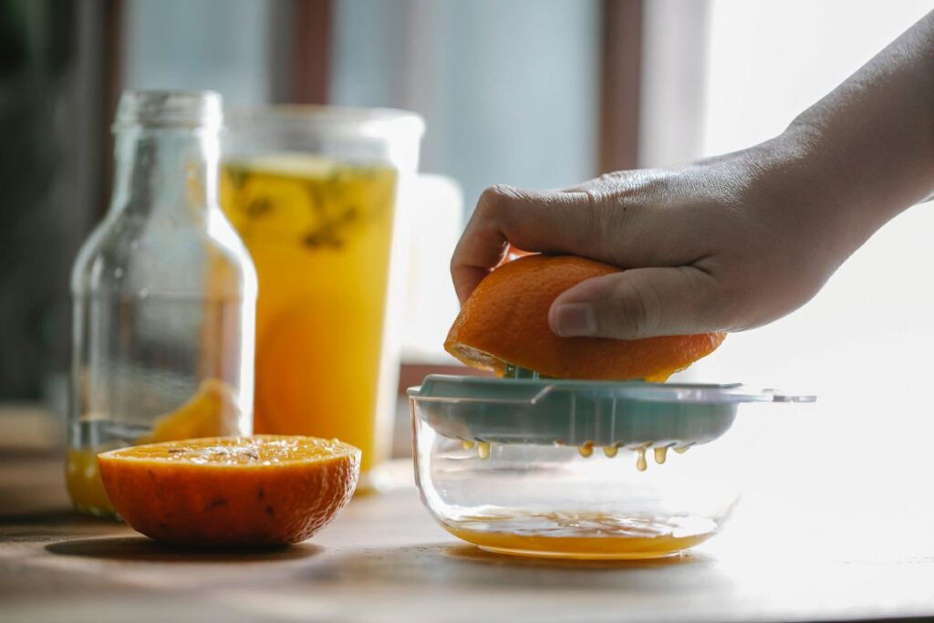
Depth-wise, which is further back, the glass bowl or the orange juice in pitcher at (321,267)?
orange juice in pitcher

Depth-wise, which is further back, the glass jar at (160,297) or point (544,419)?
glass jar at (160,297)

Depth-wise, which is further back, point (727,254) or point (318,330)?
point (318,330)

How much distance separates the camera from point (255,501)? I need it in centimetres. Digits only.
53.0

Please give distance of point (727,254) from the glass bowl at (576,462). I need it in centimetres. Digits only.
8.2

how far apart the glass jar at (160,297) and the orange juice in pitcher at (321,267)
I need it in centimetres. Digits only.
7.6

